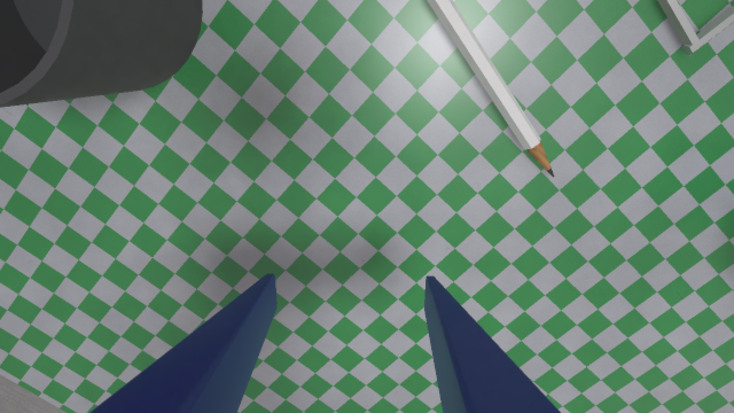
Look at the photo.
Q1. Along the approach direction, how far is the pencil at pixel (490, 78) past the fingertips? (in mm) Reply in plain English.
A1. The remaining forward travel before the fingers are even with the pencil at pixel (490, 78) is 58 mm.

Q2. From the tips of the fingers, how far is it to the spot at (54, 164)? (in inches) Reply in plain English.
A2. Straight-line range from the fingertips to the spot at (54, 164): 7.3 in.

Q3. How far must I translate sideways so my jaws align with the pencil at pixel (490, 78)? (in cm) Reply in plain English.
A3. The horizontal offset in the image from the tool tip to the pencil at pixel (490, 78) is 6.5 cm right.

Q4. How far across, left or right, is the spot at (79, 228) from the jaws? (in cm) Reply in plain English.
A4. The off-center distance of the spot at (79, 228) from the gripper centerline is 16.4 cm left.

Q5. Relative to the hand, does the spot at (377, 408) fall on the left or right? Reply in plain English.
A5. The spot at (377, 408) is positioned to the gripper's right.

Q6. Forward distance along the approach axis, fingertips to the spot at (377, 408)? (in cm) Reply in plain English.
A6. The fingertips would come level with the spot at (377, 408) after a forward move of 7.4 cm.

